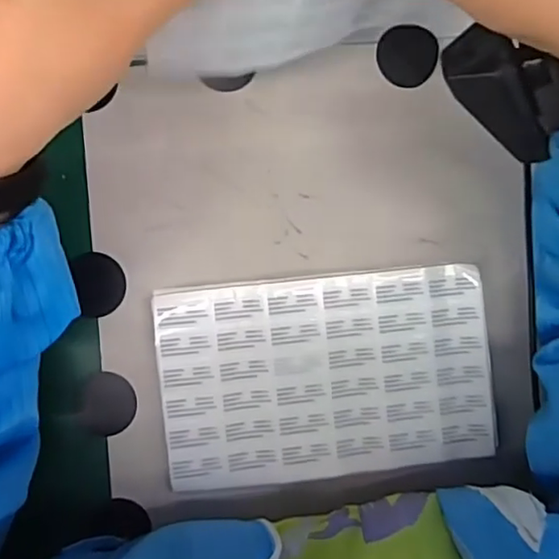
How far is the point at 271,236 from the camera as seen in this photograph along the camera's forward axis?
35.5 centimetres

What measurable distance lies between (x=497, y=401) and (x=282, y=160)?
7.90 inches

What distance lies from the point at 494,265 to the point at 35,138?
27.4 centimetres

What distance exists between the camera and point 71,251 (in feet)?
1.11

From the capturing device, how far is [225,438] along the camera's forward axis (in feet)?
1.13

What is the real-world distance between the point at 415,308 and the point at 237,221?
4.71 inches

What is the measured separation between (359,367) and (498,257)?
4.33 inches

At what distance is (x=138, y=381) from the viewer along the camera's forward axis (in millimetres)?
350

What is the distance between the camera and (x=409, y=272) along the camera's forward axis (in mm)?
349

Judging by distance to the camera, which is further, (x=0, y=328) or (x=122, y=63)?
(x=0, y=328)

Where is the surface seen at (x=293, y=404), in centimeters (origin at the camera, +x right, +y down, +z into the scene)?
(0.8, 7.5, 34.8)

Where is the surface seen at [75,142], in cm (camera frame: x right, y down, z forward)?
(-12.0, -8.0, 34.2)

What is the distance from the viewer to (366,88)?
1.162 feet

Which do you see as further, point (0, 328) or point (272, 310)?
point (272, 310)

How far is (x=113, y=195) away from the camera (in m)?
0.35

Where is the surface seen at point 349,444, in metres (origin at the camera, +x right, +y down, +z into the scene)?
(0.042, 0.100, 0.354)

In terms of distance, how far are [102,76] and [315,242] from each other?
0.18 m

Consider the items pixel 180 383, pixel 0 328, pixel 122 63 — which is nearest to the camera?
pixel 122 63

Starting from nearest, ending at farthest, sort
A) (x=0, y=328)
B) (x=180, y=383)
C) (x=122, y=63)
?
(x=122, y=63)
(x=0, y=328)
(x=180, y=383)

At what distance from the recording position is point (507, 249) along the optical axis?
0.36 metres

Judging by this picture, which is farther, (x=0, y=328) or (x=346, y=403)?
(x=346, y=403)

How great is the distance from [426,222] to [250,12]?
17.6cm

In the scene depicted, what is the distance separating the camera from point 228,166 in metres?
0.35
